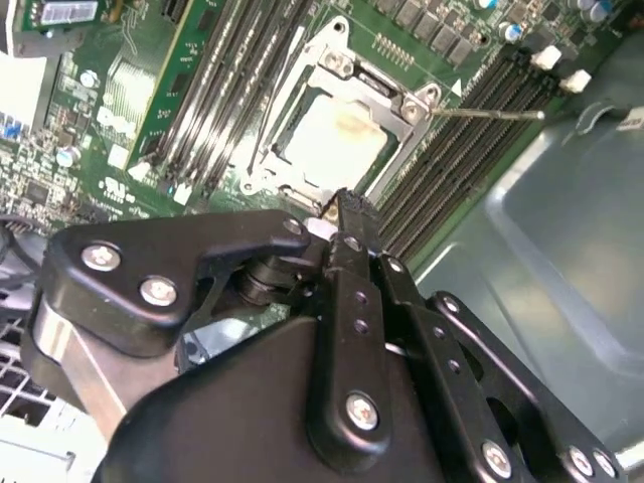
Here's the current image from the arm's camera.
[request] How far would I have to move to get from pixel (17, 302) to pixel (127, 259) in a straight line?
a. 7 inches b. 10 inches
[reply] b
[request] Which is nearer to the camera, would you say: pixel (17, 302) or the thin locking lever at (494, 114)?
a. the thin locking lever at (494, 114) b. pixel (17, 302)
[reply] a
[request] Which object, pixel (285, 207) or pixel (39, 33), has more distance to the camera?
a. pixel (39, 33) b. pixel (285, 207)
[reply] b
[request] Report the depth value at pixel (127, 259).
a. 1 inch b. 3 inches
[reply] b
